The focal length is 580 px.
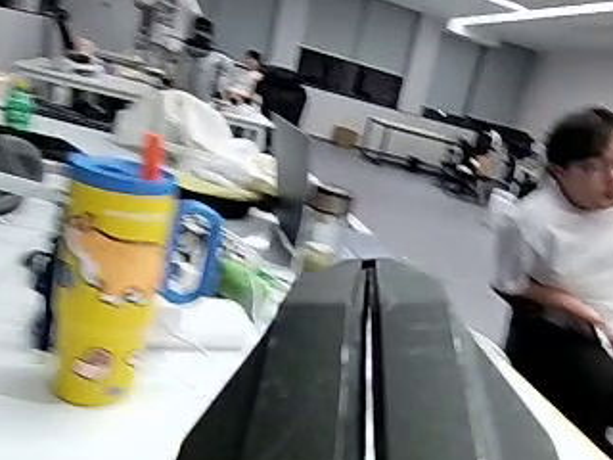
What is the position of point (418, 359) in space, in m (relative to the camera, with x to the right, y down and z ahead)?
(0.014, 0.016, 0.068)

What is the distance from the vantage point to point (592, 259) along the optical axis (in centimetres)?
140.6

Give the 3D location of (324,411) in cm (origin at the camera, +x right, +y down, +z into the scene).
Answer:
(0.2, 2.0, 6.4)

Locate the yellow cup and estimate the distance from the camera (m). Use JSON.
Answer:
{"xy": [113, 284], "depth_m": 0.483}

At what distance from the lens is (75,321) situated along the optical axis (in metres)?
0.492

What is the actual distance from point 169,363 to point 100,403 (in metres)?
0.104

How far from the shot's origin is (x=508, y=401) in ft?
0.207

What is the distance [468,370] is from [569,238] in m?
1.491

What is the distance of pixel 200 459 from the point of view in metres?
0.063

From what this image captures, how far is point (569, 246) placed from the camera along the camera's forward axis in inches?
55.54

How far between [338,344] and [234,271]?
694mm

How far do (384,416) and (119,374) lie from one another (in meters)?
0.493

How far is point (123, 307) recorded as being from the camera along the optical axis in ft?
1.617

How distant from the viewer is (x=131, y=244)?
1.563 feet

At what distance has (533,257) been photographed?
4.795 feet
